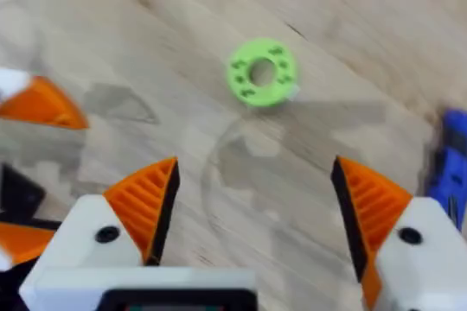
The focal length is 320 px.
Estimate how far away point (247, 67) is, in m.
0.408
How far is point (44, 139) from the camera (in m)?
0.447
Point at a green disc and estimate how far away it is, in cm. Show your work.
Position in the image: (265, 95)
Edges: (227, 72), (296, 72)
Size in the image = 296 - 227 = 69 px
Actual size ≈ 8.9 cm
Depth = focal length · actual size / size in the image = 320 · 8.9 / 69 = 41.3 cm
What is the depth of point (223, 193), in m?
0.448
